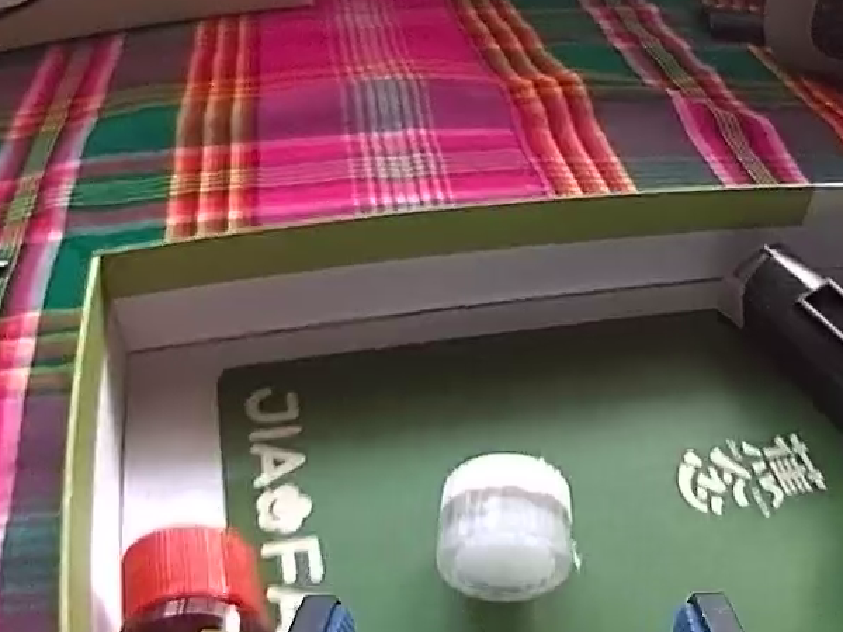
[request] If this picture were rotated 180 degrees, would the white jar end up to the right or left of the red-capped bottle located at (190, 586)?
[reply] Left.
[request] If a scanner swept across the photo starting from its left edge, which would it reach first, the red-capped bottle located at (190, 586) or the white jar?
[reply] The red-capped bottle.
